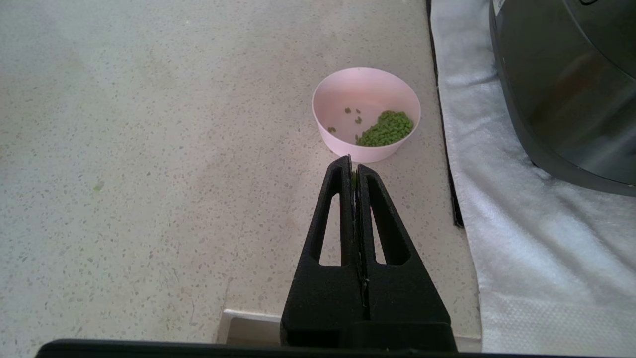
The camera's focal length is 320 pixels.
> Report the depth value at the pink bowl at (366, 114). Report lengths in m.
0.415
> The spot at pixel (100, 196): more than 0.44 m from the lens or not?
No
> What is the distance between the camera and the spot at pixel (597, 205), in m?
0.338
